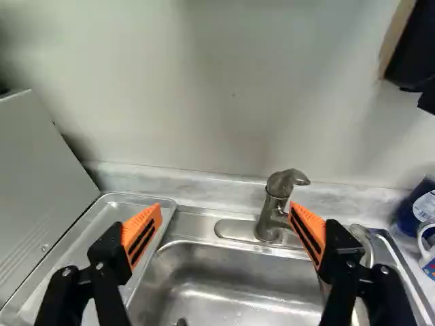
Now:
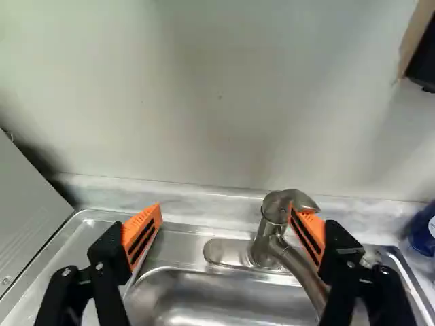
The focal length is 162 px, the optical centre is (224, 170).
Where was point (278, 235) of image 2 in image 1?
[279, 208]
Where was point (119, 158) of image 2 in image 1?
[144, 147]
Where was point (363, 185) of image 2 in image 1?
[355, 173]
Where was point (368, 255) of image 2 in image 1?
[359, 235]
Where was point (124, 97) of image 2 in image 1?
[153, 94]
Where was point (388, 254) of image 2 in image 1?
[378, 235]
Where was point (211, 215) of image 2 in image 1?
[221, 199]
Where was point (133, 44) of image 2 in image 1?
[166, 52]
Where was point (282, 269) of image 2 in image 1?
[282, 243]
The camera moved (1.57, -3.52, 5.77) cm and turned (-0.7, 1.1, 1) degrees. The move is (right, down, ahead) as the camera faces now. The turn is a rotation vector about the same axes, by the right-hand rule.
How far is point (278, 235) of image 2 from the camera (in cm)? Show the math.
Match in image 1: (279, 208)
Lens distortion: small
Without the rotation = (279, 208) rotated by (0.7, -1.1, -1) degrees = (276, 205)
Parallax in y = 205 - 235 = -30 px
Pixels from centre = 205 - 170 = 35 px
Depth = (focal length · move down - pixels from centre · move ahead) / parallax = (162 · (-3.52) - 35 · 5.77) / (-30) = (-570.24 - 201.95) / (-30) = -772.19 / (-30) = 25.7 cm
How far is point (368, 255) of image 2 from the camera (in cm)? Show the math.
Match in image 1: (359, 235)
Lens distortion: small
Without the rotation = (359, 235) rotated by (0.7, -1.1, -1) degrees = (354, 229)
Parallax in y = 229 - 255 = -26 px
Pixels from centre = 229 - 170 = 59 px
Depth = (focal length · move down - pixels from centre · move ahead) / parallax = (162 · (-3.52) - 59 · 5.77) / (-26) = (-570.24 - 340.43) / (-26) = -910.67 / (-26) = 35.0 cm
